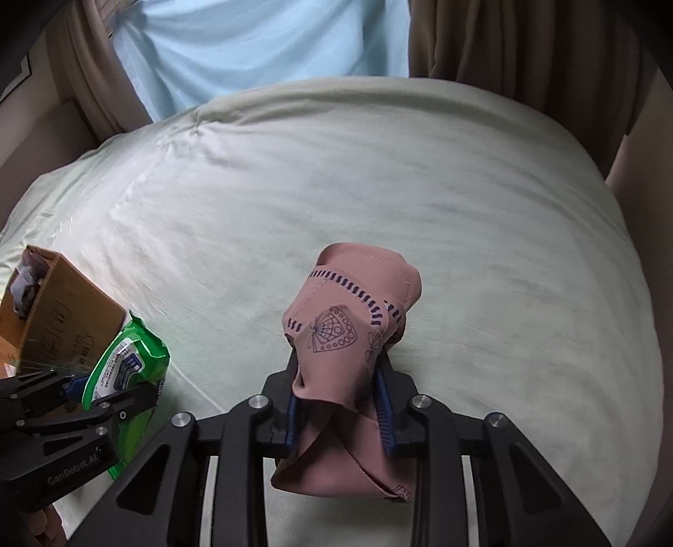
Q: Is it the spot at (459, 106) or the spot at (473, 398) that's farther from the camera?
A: It's the spot at (459, 106).
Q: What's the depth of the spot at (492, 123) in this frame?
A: Somewhere near 26.8 cm.
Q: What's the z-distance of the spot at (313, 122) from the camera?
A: The camera is 32.2 cm from the spot at (313, 122).
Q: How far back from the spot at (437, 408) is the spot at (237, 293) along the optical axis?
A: 10.8 cm, approximately.
